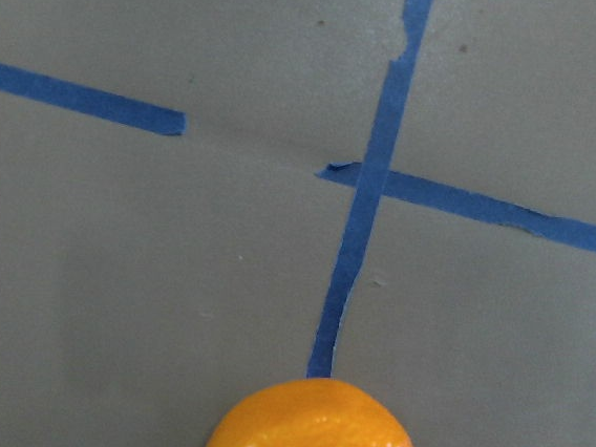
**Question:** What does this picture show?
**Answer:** It shows a grey surface marked with strips of blue tape, with part of a shiny orange rounded object at the bottom edge.

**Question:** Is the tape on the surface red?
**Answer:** No, the tape is blue.

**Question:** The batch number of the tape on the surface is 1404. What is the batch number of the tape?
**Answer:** 1404

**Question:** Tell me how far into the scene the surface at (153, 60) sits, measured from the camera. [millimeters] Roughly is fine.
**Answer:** Roughly 178 mm

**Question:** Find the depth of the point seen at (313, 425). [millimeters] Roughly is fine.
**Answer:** Roughly 142 mm

